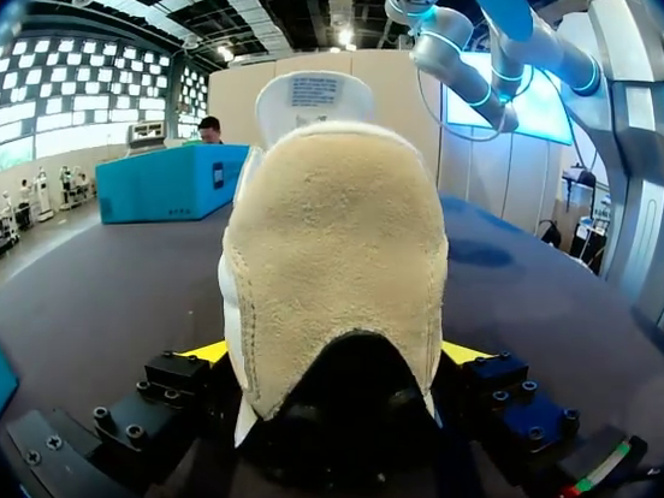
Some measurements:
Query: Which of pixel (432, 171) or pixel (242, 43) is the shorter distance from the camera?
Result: pixel (432, 171)
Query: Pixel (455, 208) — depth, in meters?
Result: 0.56 m
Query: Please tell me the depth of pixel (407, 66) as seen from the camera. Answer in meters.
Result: 1.73 m
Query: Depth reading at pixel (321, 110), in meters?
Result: 0.15 m
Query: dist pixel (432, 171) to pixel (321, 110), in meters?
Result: 2.19 m
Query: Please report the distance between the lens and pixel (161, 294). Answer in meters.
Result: 0.20 m
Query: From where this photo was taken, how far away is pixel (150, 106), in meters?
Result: 4.17 m
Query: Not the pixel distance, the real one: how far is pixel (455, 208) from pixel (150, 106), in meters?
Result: 6.71 m
